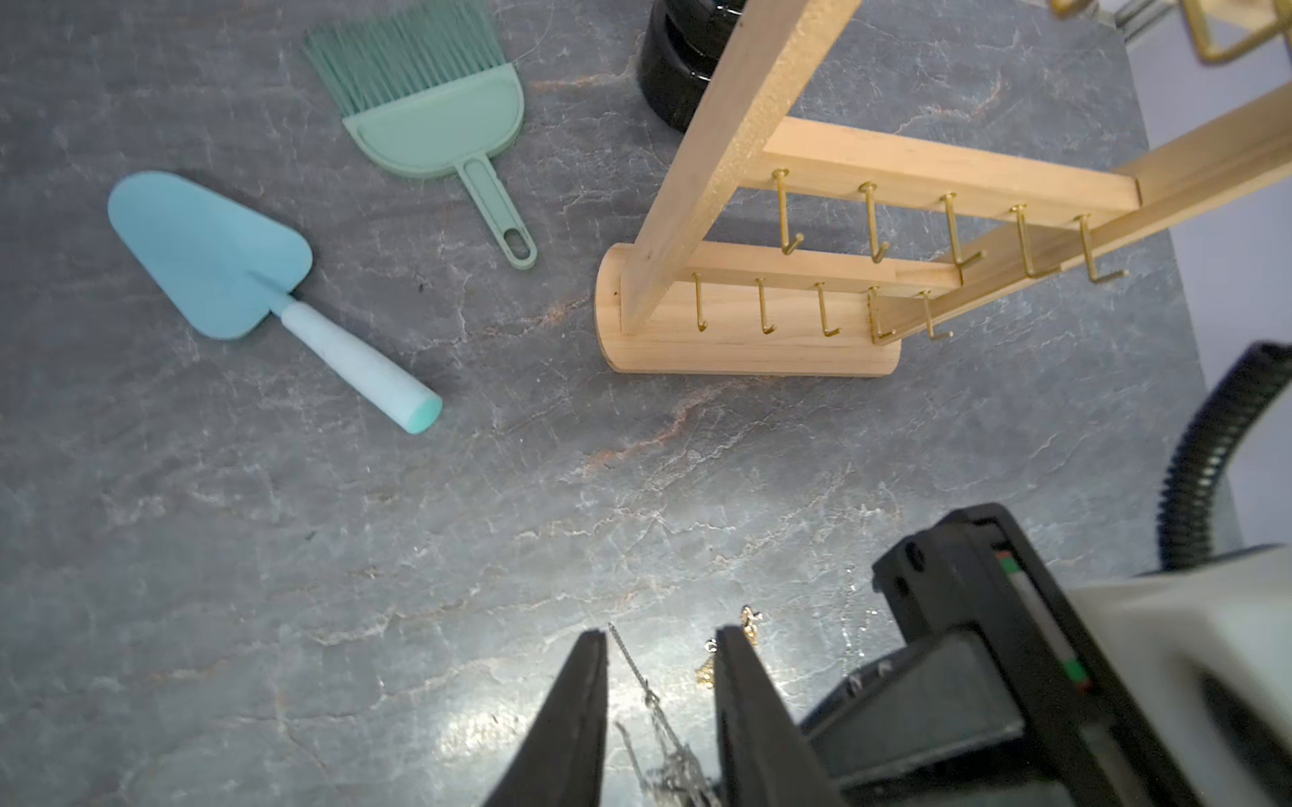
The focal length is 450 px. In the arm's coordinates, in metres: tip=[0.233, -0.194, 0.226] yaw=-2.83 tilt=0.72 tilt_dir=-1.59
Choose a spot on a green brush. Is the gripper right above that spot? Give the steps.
Green brush: at (419, 74)
Spot straight below the gripper: (560, 548)
Error right in the picture: about -0.110 m
Error up in the picture: about 0.301 m
Picture right, in the arm's axes = (cos(yaw), sin(yaw)) = (cos(-2.83), sin(-2.83)) = (-0.952, -0.307)
Picture up, in the arm's axes = (-sin(yaw), cos(yaw)) = (0.307, -0.952)
Move = error right * picture right + error up * picture up = -0.110 * (-0.952, -0.307) + 0.301 * (0.307, -0.952) = (0.197, -0.253) m
Target = tip + move = (0.233, -0.194) + (0.197, -0.253) = (0.430, -0.447) m
Length of the move = sqrt(0.197^2 + (-0.253)^2) = 0.321 m
Lined up (within 0.02 m)? 0.321 >= 0.02, so no
